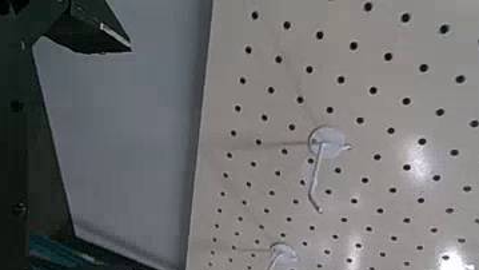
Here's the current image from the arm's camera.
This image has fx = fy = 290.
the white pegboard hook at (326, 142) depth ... 0.28 m
